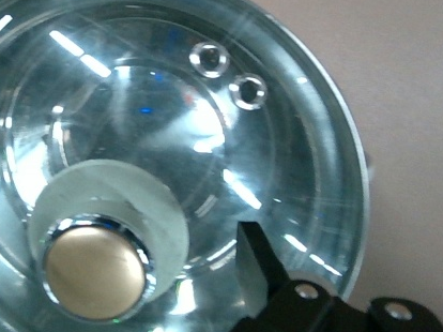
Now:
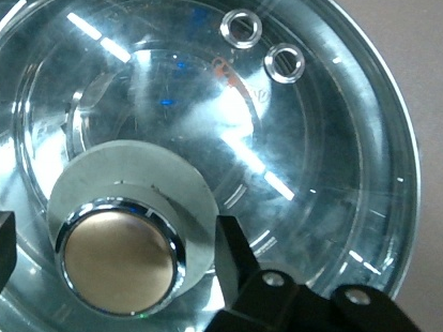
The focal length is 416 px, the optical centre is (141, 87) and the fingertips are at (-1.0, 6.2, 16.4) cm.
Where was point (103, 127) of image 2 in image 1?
[82, 139]
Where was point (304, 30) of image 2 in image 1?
[267, 57]
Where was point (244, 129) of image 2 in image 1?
[216, 139]
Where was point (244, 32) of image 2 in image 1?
[212, 60]
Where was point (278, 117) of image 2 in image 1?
[242, 140]
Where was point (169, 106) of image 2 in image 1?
[145, 120]
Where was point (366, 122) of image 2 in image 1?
[322, 142]
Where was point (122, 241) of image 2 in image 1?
[98, 254]
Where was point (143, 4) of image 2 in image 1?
[123, 23]
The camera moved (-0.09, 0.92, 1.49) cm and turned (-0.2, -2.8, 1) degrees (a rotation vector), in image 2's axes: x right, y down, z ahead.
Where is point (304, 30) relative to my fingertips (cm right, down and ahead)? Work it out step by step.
Match in image 1: (267, 57)
Lens distortion: small
Corrected for the turn = (267, 57) rotated by (0.2, 2.8, -1) degrees = (289, 53)
Disparity in y = 53 − 30 = 23 px
Pixels from centre = 53 − 87 = -34 px
Depth = (focal length × move down − pixels from centre × move ahead) / disparity = (416 × 0.92 − (-34) × 1.49) / 23 = (382.72 − (-50.66)) / 23 = 433.38 / 23 = 18.8 cm
Right of the camera = (x − centre x) × depth / focal length = (304 − 141) × 18.8 / 416 = 7.4 cm
Down from the camera = (y − centre y) × depth / focal length = (30 − 87) × 18.8 / 416 = -2.6 cm
From the fingertips = (right, down, depth) − fingertips = (7.4, -2.6, 18.8) − (-1.0, 6.2, 16.4) = (8.4, -8.8, 2.4) cm
Would closing now pinch that exact spot? no
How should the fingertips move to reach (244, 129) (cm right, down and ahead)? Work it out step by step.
Match in image 1: (216, 139)
Lens distortion: small
Corrected for the turn = (216, 139) rotated by (0.2, 2.8, -1) degrees = (238, 137)
Disparity in y = 137 − 129 = 8 px, too small to triangulate
Estimated depth ≈ 24.2 cm
Right of the camera = (x − centre x) × depth / focal length = (244 − 141) × 24.2 / 416 = 6.0 cm
Down from the camera = (y − centre y) × depth / focal length = (129 − 87) × 24.2 / 416 = 2.4 cm
From the fingertips = (right, down, depth) − fingertips = (6.0, 2.4, 24.2) − (-1.0, 6.2, 16.4) = (7.0, -3.8, 7.8) cm
Would closing now pinch that exact spot? no
